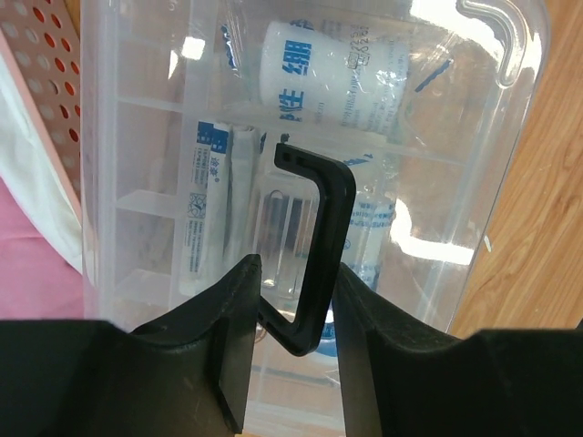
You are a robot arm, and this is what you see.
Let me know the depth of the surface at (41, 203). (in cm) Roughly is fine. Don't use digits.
twenty-one centimetres
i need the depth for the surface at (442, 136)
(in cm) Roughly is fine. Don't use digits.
thirteen centimetres
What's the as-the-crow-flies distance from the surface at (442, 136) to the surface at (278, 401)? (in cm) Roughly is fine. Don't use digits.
fifteen centimetres
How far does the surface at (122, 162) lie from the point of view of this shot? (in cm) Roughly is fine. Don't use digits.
fifteen centimetres
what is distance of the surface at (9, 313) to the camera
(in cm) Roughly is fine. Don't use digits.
twenty-three centimetres
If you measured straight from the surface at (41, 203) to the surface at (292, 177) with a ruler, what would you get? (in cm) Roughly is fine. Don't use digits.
sixteen centimetres
